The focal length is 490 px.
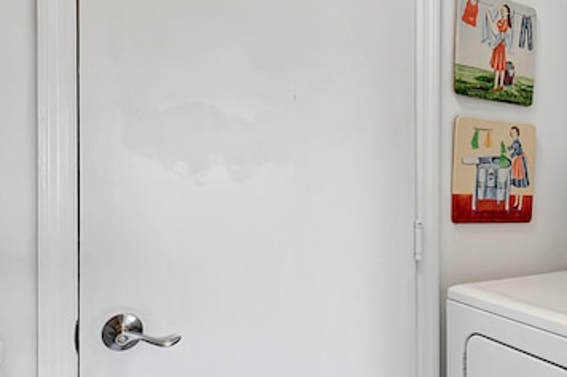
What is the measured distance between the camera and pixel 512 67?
4.94 ft

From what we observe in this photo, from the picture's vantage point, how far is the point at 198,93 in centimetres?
125

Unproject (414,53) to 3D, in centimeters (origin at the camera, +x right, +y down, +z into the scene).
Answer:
(40, -41, 143)

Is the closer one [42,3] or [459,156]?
[42,3]

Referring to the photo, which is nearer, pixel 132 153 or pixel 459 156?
pixel 132 153

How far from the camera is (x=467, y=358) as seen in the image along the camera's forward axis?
3.95 ft

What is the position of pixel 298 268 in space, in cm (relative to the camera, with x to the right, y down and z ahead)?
(5, 21, 131)

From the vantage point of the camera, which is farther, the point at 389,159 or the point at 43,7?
the point at 389,159

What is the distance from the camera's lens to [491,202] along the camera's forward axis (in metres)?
1.48

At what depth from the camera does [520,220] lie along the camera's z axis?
4.98 ft

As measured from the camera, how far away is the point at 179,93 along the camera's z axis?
124cm

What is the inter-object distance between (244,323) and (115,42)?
2.39ft

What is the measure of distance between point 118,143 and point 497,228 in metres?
1.13

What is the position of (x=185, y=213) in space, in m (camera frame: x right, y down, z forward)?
(-0.23, 0.06, 1.23)

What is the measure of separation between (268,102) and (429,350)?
2.79 ft

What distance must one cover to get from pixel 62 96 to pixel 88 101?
5 centimetres

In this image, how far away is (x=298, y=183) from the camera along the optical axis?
4.31 ft

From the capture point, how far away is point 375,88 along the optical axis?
1.39 meters

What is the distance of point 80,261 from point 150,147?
30cm

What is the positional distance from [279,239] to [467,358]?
0.59 meters

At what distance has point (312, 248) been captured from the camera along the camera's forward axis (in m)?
1.33
